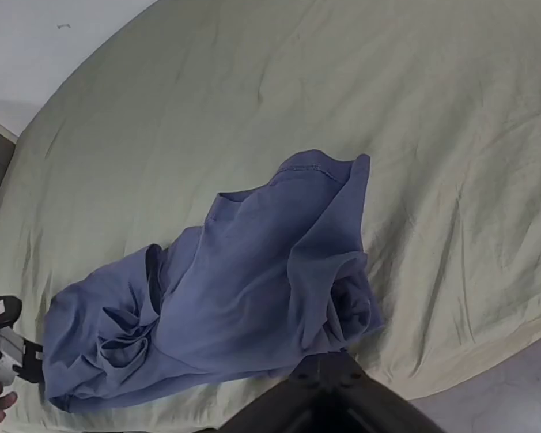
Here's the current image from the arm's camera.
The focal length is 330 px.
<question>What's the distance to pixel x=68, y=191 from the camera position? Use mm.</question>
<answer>543 millimetres</answer>
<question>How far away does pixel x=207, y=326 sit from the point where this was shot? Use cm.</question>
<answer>21 centimetres</answer>
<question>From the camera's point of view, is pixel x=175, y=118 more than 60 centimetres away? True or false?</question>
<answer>false</answer>
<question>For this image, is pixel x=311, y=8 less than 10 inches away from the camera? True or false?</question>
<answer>false</answer>
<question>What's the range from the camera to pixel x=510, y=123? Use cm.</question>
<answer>21 centimetres</answer>
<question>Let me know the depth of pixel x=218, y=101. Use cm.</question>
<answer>41 centimetres</answer>
